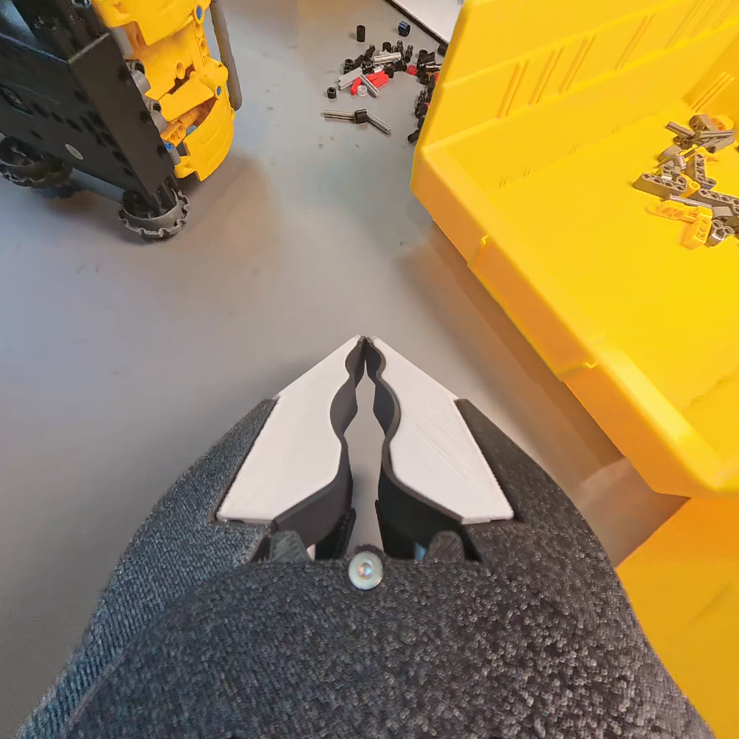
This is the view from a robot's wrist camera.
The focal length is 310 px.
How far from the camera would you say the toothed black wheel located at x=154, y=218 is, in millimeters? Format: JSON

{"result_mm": 184}

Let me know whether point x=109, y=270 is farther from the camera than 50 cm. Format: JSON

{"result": false}

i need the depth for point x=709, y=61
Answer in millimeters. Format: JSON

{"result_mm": 236}

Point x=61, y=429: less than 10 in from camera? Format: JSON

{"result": true}

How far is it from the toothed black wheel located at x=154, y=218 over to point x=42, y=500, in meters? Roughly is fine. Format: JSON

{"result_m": 0.16}

